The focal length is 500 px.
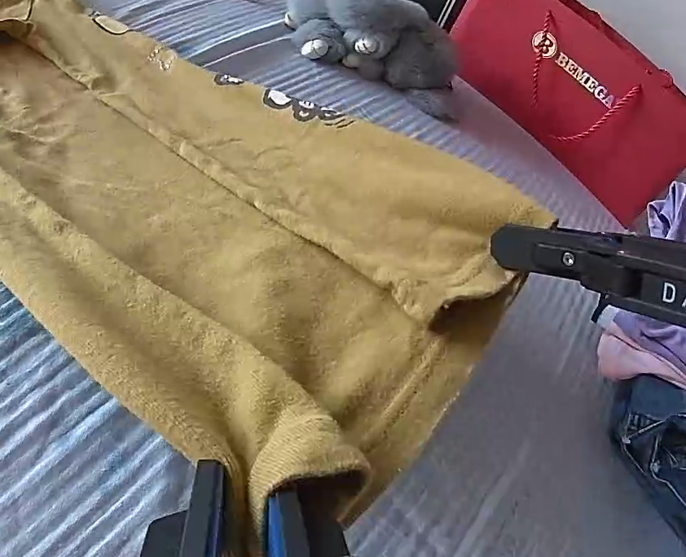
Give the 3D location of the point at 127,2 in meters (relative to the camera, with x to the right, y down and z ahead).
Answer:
(-0.191, -0.281, 0.409)

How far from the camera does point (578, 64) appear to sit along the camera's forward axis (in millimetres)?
430

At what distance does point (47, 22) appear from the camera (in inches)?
13.30

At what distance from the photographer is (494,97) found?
1.686 feet

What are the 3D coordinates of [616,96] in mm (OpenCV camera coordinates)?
(275, -184, 421)

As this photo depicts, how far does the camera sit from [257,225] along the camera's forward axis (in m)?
0.23

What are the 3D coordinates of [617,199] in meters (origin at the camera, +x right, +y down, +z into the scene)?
(0.295, -0.091, 0.477)

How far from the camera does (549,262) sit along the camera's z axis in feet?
0.64

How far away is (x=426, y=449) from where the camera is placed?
0.24 meters

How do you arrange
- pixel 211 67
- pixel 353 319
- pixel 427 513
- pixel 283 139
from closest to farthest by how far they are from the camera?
pixel 353 319
pixel 427 513
pixel 283 139
pixel 211 67

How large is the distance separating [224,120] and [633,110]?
39.1cm

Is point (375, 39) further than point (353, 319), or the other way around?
point (375, 39)

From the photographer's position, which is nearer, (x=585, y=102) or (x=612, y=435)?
(x=612, y=435)

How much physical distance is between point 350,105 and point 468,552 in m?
0.33

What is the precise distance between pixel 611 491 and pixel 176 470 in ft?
0.87

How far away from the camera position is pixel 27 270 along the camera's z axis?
0.509 ft

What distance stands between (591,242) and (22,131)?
1.008ft

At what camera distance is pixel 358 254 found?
216 millimetres

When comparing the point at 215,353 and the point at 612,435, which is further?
the point at 612,435

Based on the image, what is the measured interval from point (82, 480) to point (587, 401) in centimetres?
30.2

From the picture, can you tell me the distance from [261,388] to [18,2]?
1.508 feet

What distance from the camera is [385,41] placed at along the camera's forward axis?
0.41 meters

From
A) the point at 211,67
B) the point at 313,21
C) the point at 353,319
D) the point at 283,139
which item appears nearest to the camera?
the point at 353,319
